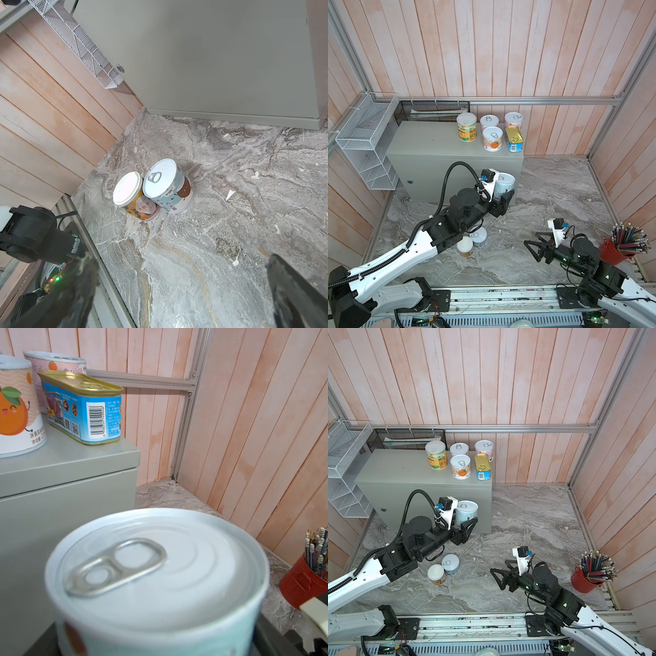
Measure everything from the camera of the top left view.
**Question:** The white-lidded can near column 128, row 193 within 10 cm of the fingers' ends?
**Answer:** no

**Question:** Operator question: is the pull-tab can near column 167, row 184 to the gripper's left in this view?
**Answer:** yes

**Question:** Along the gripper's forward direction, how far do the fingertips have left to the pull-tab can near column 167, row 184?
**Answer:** 18.9 cm

